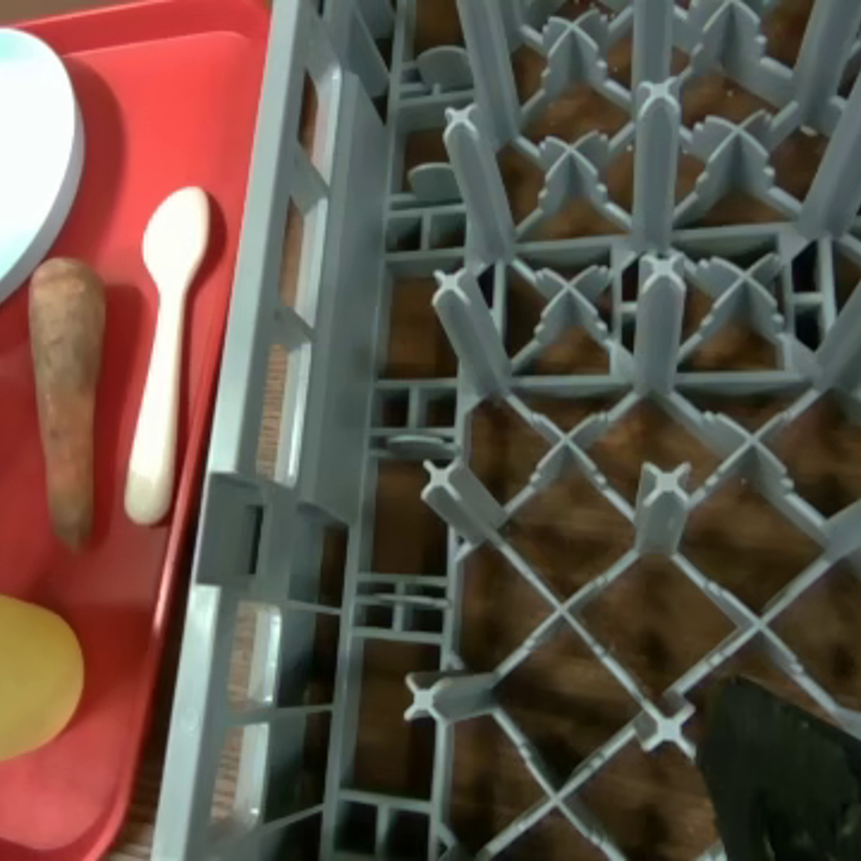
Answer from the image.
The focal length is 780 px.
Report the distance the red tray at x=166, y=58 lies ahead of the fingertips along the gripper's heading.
~37.0 centimeters
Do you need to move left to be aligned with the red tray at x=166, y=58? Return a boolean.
true
